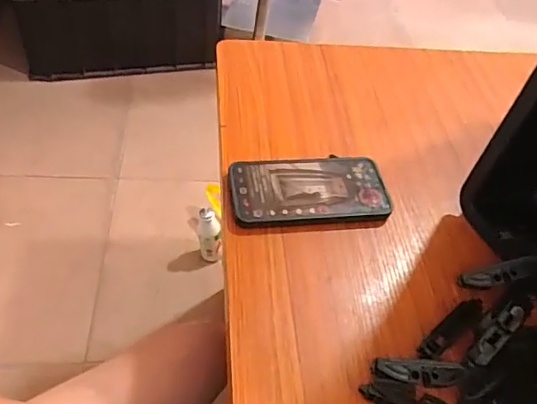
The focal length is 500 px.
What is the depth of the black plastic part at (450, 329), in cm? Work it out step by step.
Endpoints: (420, 358), (481, 300)
Real size ≈ 7.0 cm
Apparent size = √((481 - 420)² + (358 - 300)²) = 84 px
Distance from the camera = focal length · real size / apparent size = 500 · 7.0 / 84 = 41.7 cm
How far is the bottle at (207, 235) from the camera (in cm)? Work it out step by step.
Endpoints: (209, 207), (209, 262)
Real size ≈ 12.5 cm
Apparent size = 262 - 207 = 55 px
Distance from the camera = focal length · real size / apparent size = 500 · 12.5 / 55 = 113.6 cm
